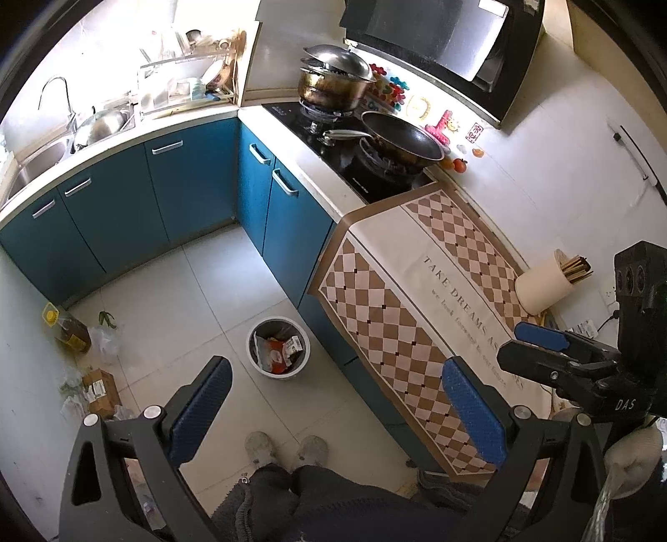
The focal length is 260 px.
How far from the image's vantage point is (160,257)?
46.12 inches

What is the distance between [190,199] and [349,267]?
88.2 centimetres

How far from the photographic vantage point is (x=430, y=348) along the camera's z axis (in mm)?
552

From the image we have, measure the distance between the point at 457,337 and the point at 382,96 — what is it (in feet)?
3.354

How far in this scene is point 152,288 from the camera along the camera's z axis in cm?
108.1

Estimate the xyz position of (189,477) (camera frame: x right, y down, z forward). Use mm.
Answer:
(-620, 832, 717)

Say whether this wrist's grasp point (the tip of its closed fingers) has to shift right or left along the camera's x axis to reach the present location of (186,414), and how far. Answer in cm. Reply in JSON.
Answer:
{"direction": "left", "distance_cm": 4.9}

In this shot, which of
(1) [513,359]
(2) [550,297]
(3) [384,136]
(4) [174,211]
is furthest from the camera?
(4) [174,211]

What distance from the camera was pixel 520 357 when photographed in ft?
0.344

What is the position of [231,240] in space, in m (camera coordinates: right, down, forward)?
(-0.586, -0.246, 1.355)

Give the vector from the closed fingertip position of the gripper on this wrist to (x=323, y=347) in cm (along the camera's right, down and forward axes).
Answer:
(-4.7, 25.2, 97.7)

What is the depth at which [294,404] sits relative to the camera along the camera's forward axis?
1032 millimetres

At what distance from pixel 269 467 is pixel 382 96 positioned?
159.8cm

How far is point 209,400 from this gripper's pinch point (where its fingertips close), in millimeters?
69

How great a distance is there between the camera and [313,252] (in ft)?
2.665

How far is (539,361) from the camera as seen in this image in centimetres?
9.6

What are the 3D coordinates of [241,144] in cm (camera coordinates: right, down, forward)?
(-39.0, -58.7, 90.3)

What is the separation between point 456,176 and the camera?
0.845m

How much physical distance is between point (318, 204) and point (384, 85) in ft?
2.368

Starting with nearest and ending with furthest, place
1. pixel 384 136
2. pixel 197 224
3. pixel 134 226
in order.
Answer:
pixel 384 136 → pixel 134 226 → pixel 197 224

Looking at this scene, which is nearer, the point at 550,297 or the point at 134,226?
the point at 550,297

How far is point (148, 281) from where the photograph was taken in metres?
1.088

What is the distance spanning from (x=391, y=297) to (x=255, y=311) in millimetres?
815

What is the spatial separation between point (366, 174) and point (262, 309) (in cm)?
81.1

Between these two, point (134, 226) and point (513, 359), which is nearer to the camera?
point (513, 359)

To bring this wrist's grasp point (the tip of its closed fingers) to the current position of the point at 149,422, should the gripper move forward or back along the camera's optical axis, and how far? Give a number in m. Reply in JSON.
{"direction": "back", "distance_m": 0.075}

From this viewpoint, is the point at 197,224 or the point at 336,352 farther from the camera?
the point at 197,224
